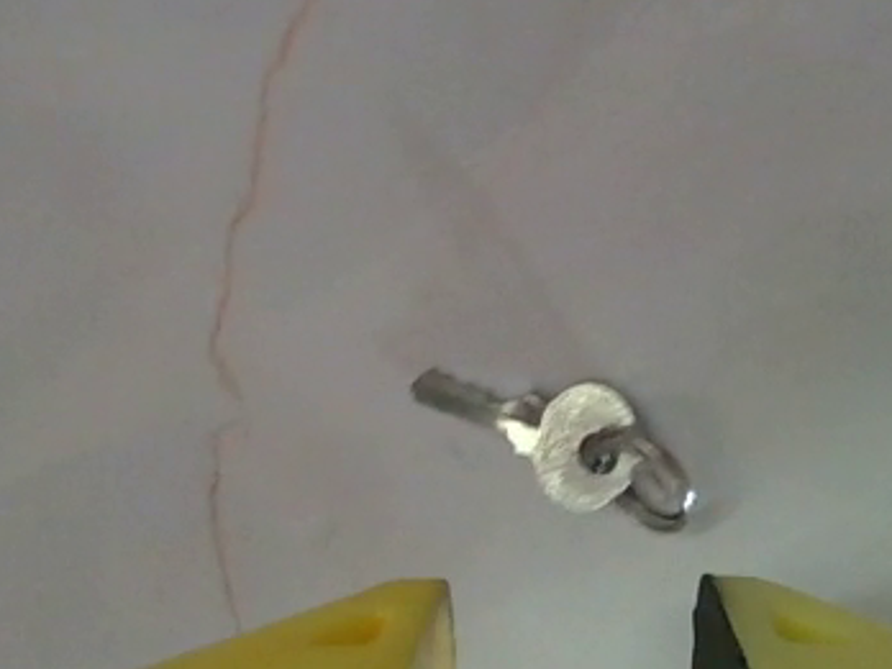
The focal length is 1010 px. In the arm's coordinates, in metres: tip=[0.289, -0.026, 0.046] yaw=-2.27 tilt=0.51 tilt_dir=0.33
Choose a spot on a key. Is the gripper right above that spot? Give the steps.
Key: pixel (557, 439)
Going straight down, the gripper lands at: (696, 493)
Gap right in the picture ≈ -0.019 m
Gap up in the picture ≈ 0.004 m
Picture right, in the arm's axes = (cos(yaw), sin(yaw)) = (cos(-2.27), sin(-2.27)) = (-0.644, -0.765)
Picture up, in the arm's axes = (-sin(yaw), cos(yaw)) = (0.765, -0.644)
Move = gap right × picture right + gap up × picture up = -0.019 × (-0.644, -0.765) + 0.004 × (0.765, -0.644) = (0.015, 0.012) m
Target = tip + move = (0.289, -0.026) + (0.015, 0.012) = (0.304, -0.014) m
Distance to move = √(0.015² + 0.012²) = 0.019 m
Lined up (within 0.02 m)? 0.019 < 0.02, so yes
